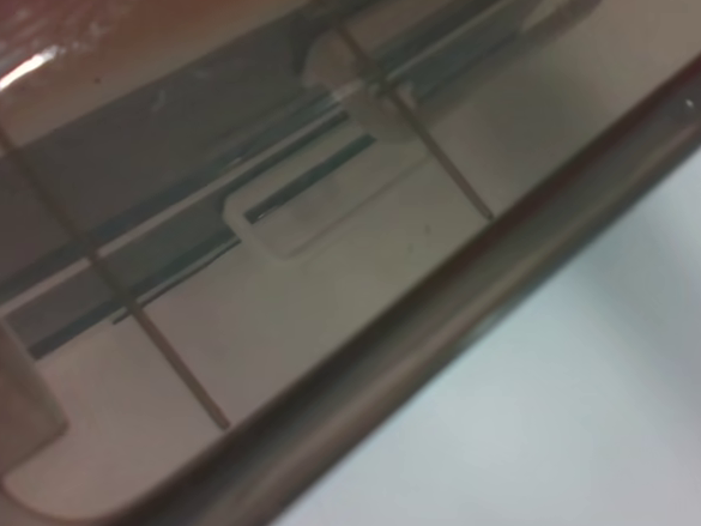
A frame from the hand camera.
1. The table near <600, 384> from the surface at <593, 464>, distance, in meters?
Straight line: 0.042 m.
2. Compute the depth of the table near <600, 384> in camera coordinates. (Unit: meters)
It's roughly 0.392 m from the lens.
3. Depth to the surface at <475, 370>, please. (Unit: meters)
I'd estimate 0.376 m.
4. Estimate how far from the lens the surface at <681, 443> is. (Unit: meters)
0.396 m.
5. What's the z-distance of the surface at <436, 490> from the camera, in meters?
It's roughly 0.362 m from the lens.
